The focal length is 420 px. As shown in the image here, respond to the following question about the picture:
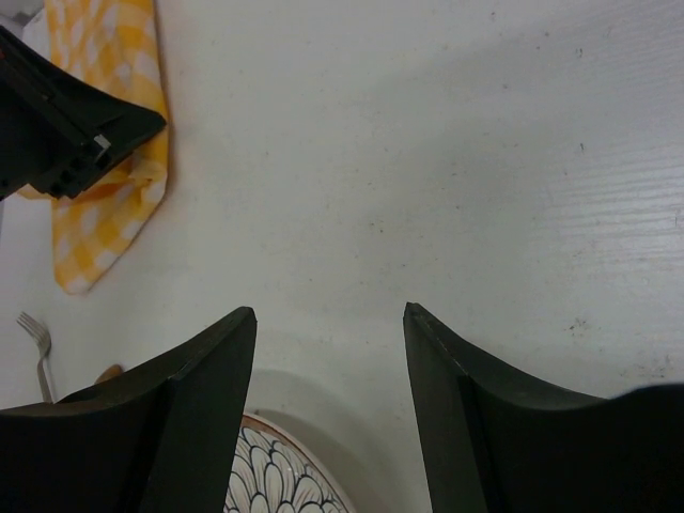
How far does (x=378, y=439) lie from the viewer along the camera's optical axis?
0.221 metres

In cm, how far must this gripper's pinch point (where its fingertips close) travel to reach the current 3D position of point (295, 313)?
11.4

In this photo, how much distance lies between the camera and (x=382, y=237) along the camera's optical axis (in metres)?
0.228

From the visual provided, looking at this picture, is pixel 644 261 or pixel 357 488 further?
pixel 357 488

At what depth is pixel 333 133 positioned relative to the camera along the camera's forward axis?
0.842 feet

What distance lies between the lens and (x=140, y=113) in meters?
0.329

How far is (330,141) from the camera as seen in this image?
0.257 metres

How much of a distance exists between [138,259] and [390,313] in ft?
0.841

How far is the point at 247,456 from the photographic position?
0.844 feet

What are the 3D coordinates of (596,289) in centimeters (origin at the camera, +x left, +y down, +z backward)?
(-10.3, 1.2, -17.1)

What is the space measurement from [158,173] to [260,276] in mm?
138

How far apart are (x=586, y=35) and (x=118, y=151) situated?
0.298 meters

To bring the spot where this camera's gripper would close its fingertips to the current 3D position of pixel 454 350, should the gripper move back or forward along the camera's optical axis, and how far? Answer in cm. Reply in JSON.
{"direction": "back", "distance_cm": 5.0}

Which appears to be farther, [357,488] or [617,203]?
[357,488]

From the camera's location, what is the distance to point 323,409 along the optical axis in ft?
0.788

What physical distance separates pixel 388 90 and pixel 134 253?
271mm

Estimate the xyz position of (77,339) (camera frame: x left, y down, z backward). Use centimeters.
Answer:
(27.3, 8.2, -42.8)

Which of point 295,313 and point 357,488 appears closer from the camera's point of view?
point 357,488

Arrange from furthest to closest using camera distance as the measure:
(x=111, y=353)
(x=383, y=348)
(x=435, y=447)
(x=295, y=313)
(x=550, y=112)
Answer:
(x=111, y=353) → (x=295, y=313) → (x=383, y=348) → (x=550, y=112) → (x=435, y=447)

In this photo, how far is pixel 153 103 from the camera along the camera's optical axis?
35.7 cm

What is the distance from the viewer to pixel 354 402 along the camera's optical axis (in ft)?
0.749

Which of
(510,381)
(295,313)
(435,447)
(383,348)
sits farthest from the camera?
(295,313)

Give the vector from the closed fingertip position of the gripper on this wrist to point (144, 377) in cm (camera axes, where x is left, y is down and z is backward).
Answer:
(3.5, 0.5, 6.4)

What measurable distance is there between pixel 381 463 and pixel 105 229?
0.322m

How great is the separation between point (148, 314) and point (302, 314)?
172 mm

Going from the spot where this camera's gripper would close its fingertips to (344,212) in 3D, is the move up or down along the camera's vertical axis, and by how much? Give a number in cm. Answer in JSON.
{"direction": "up", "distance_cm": 4.7}

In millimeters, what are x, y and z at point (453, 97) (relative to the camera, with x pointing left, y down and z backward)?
(-55, -82, -212)
